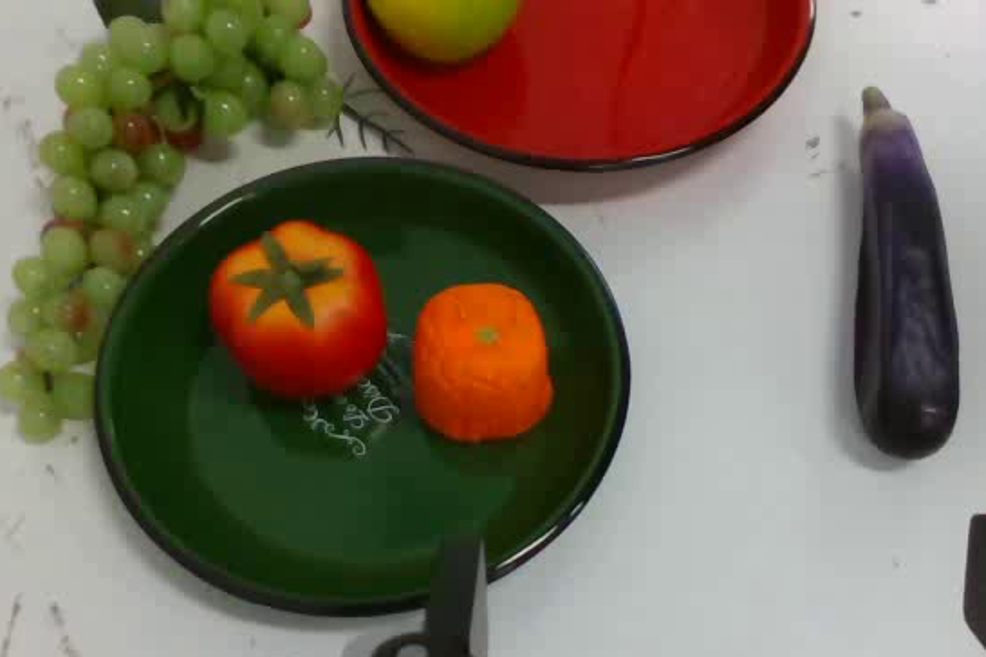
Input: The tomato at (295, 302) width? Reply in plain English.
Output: 0.067 m wide.
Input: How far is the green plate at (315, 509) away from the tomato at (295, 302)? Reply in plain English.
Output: Around 0.088 m, point to point.
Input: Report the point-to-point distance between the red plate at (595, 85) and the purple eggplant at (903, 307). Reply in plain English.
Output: The distance is about 0.205 m.
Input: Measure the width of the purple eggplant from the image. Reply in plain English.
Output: Roughly 0.038 m.
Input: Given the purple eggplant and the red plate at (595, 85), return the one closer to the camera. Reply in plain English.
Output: Going with the purple eggplant.
